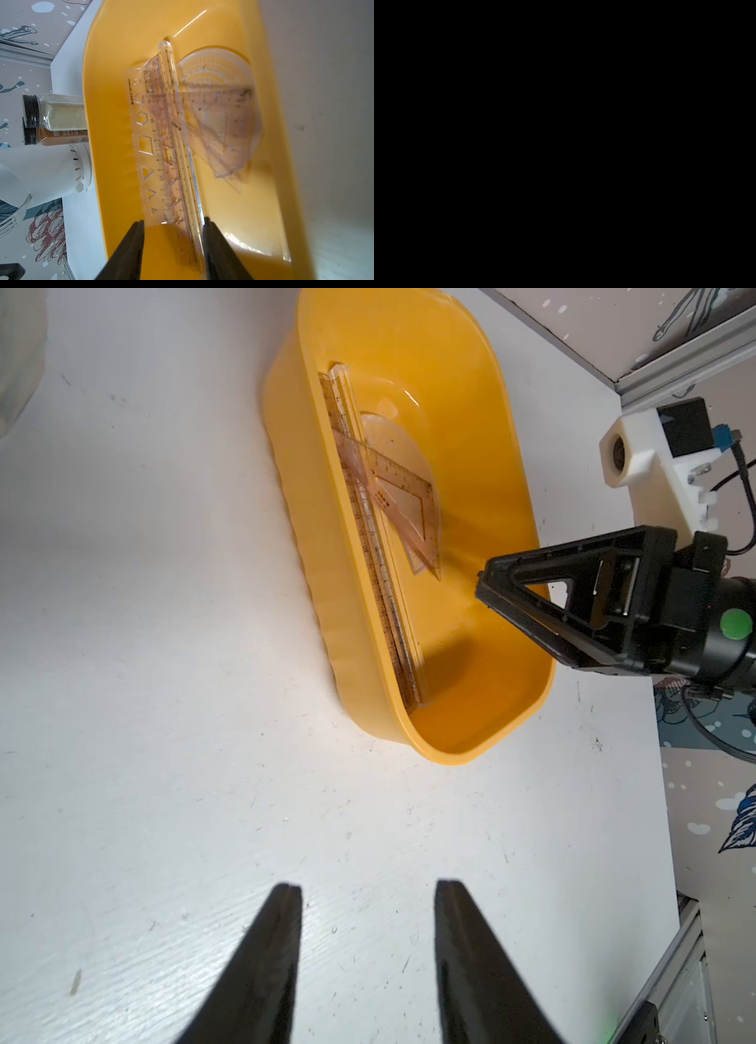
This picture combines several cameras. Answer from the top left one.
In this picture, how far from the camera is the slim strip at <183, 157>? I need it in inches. 6.2 in.
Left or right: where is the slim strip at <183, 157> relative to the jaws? Right.
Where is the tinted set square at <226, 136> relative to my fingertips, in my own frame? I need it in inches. Right by 1.7 in, up by 1.3 in, forward by 2.0 in.
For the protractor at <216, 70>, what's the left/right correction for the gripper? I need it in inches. Right by 1.4 in.
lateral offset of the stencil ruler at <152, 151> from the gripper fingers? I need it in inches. Left by 0.8 in.
